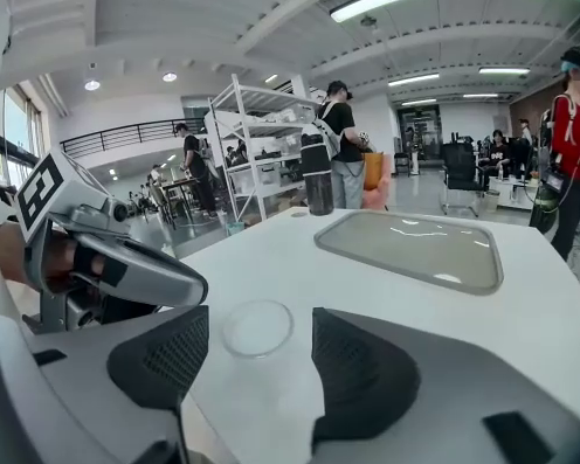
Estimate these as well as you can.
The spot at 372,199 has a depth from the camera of 81.4 inches.
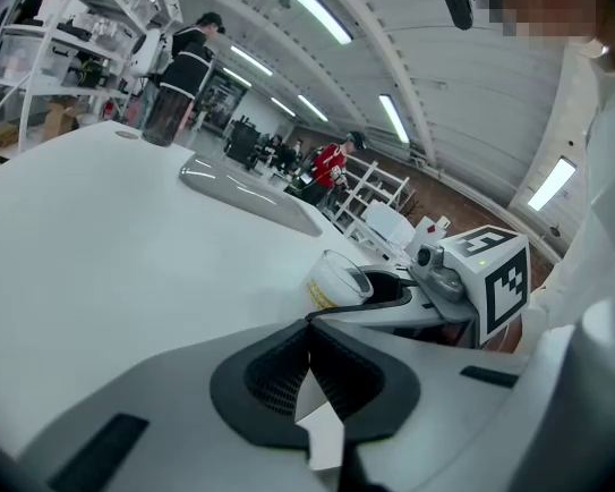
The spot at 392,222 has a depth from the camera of 56.7 inches.
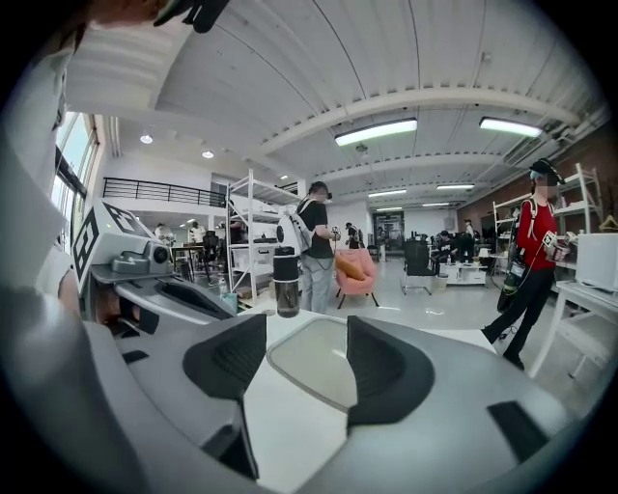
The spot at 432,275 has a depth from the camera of 82.3 inches.
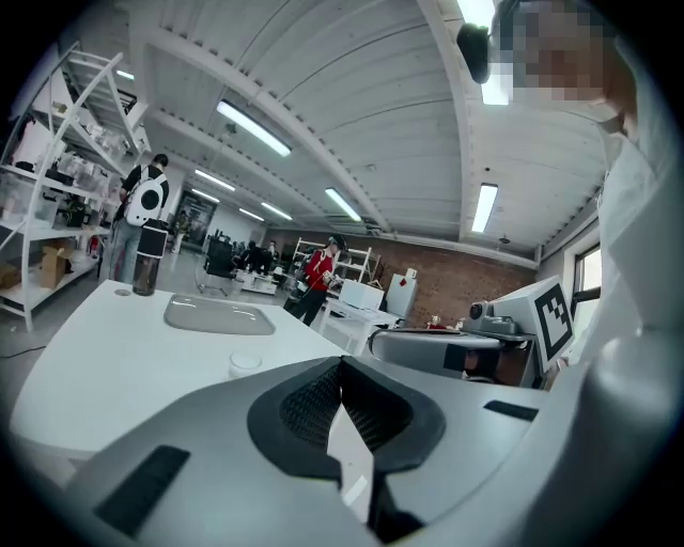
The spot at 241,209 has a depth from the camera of 202.6 inches.
